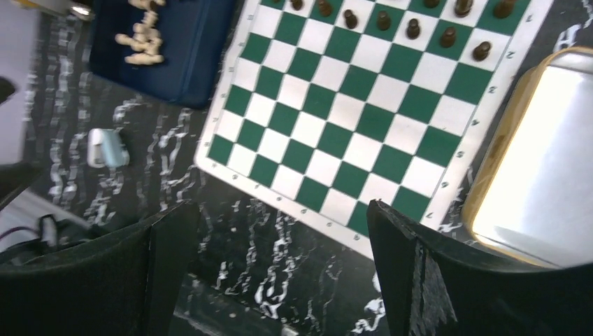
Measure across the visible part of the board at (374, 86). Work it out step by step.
Physical size: about 33.7 cm
Edge pixels: (239, 20), (482, 139)
Size in pixels = sqrt((482 - 239)^2 + (139 - 20)^2) = 271 px
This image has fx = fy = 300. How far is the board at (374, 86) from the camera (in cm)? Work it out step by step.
Depth = focal length * physical size / size in pixels = 300 * 33.7 / 271 = 37.3 cm
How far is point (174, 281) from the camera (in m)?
0.119
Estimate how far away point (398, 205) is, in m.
0.352
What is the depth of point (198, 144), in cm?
44.7
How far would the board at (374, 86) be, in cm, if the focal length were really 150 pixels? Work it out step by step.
Depth = focal length * physical size / size in pixels = 150 * 33.7 / 271 = 18.7 cm
